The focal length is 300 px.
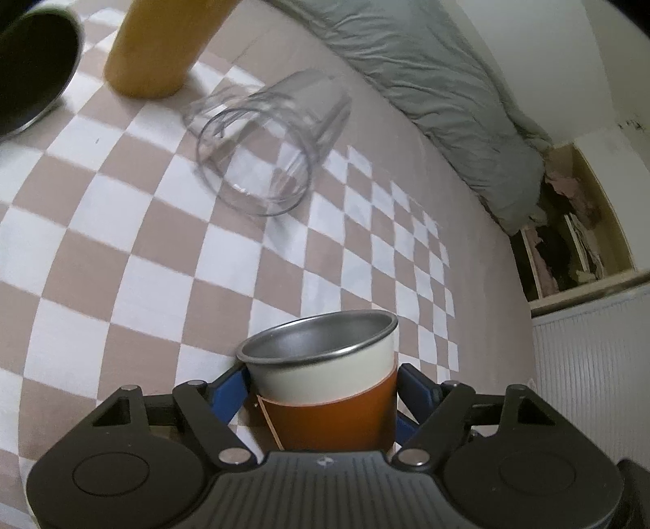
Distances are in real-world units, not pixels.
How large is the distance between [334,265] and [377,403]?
0.145m

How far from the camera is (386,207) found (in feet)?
1.110

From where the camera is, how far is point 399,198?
0.375 metres

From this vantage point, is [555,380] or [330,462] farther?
[555,380]

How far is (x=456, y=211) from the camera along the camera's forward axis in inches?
31.94

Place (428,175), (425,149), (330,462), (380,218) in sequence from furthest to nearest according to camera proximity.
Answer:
(425,149) → (428,175) → (380,218) → (330,462)

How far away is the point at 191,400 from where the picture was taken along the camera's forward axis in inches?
3.47

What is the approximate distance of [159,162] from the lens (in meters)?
0.158

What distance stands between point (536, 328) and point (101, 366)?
4.991 ft

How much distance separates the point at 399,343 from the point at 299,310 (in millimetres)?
123

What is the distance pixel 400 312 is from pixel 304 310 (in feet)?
0.418

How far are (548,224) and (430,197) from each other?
3.995ft

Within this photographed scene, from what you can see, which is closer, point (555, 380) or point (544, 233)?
point (555, 380)

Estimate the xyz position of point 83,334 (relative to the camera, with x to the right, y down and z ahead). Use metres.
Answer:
(-0.115, 0.018, 0.110)

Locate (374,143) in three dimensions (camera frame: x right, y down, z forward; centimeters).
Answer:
(10.3, -31.4, 56.1)

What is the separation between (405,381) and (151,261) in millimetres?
144

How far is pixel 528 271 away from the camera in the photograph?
1.250 meters

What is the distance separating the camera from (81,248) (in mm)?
117

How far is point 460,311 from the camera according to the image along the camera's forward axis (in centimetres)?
62.4

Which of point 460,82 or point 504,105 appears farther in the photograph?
point 504,105

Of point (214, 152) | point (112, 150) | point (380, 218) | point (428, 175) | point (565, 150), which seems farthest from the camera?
point (565, 150)

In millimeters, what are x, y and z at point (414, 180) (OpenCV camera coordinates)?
(211, -271, 651)

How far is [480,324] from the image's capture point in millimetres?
697
